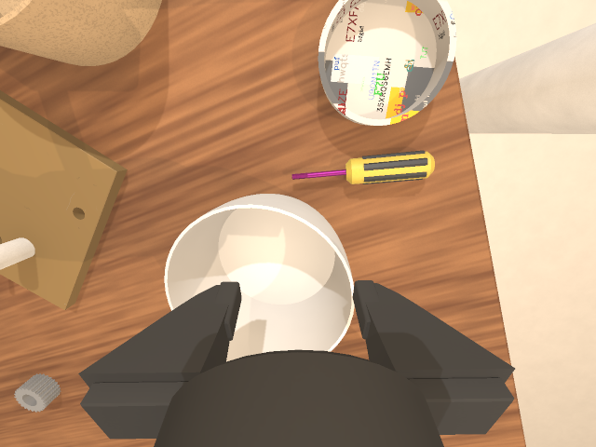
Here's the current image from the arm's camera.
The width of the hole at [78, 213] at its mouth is 1 cm.
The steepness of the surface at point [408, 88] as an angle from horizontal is 0°.
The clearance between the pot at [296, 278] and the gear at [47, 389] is 23 cm.
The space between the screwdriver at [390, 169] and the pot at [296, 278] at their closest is 1 cm.
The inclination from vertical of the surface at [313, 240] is 90°.
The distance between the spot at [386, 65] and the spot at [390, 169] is 6 cm.
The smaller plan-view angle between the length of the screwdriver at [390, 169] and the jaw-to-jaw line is 6°.
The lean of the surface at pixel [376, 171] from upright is 82°.
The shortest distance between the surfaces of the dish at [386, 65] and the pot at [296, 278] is 5 cm.
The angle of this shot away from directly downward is 20°.
